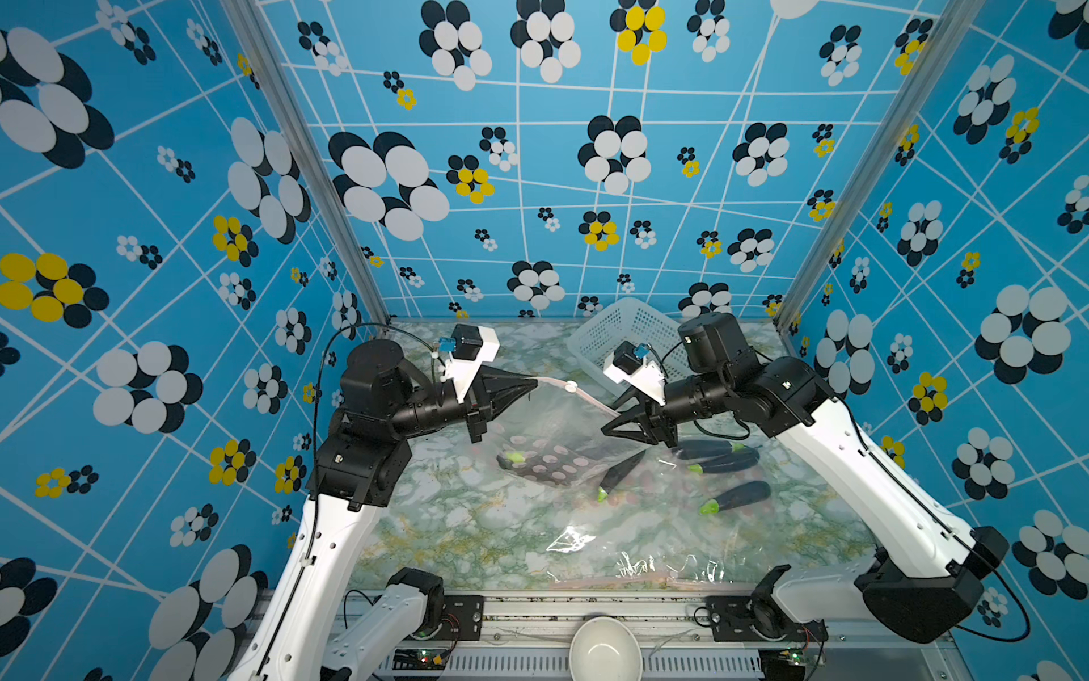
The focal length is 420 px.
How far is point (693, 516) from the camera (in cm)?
86.3
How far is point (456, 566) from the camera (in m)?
0.81
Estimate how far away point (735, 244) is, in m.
1.08
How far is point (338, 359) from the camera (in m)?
1.03
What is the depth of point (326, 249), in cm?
98.3
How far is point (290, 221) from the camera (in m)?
0.85
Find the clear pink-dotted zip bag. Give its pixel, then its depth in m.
(739, 511), 0.869 m
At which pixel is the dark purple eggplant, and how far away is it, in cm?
(737, 462), 91.0 cm
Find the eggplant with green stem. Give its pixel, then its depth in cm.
(752, 491), 88.9 cm
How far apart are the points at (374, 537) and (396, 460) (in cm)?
50.6
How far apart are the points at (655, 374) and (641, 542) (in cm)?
45.8
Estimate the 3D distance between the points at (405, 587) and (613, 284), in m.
0.88
